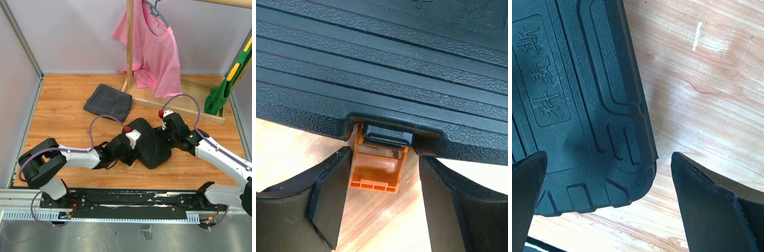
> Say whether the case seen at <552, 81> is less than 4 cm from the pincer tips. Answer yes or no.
No
